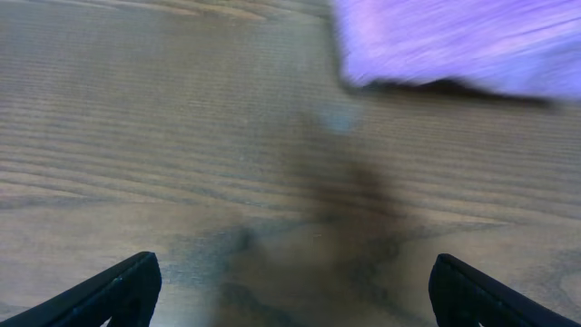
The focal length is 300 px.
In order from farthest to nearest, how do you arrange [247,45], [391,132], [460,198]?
[247,45]
[391,132]
[460,198]

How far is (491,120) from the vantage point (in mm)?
228

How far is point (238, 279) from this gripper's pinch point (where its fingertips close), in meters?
0.084

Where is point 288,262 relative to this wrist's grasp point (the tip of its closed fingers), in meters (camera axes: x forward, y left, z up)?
(0.078, 0.001, -0.024)

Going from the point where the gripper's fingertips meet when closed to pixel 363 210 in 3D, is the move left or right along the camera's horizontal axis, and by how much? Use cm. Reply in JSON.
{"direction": "right", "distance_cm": 4.7}

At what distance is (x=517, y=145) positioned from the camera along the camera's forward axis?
8.60 inches

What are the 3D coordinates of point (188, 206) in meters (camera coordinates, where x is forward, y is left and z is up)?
(0.185, 0.065, -0.027)

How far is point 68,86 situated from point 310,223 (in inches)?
8.25

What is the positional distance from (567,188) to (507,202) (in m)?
0.049

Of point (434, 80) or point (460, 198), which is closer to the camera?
point (460, 198)

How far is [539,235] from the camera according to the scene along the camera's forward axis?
0.188 meters

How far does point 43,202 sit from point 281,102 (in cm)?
16.9

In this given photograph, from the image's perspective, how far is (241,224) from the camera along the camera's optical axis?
181mm

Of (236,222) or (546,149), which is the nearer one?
(236,222)

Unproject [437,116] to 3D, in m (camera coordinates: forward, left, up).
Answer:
(0.227, -0.112, 0.037)

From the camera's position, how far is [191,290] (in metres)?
0.163

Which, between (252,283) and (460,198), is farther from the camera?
(460,198)

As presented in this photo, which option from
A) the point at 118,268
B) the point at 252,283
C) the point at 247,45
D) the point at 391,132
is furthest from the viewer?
the point at 247,45

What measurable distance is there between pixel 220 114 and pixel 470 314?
0.188 metres

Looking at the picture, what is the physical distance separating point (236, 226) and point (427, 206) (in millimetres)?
124

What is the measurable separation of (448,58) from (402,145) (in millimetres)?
70

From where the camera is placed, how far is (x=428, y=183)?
20.0 centimetres

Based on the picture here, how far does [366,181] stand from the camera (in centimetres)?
19.9

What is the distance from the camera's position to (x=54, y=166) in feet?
0.630

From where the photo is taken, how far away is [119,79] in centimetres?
22.8

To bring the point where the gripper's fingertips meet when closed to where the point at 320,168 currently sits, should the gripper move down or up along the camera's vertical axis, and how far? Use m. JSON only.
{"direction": "up", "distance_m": 0.031}

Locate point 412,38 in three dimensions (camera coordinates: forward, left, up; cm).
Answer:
(21.2, -8.7, 9.1)
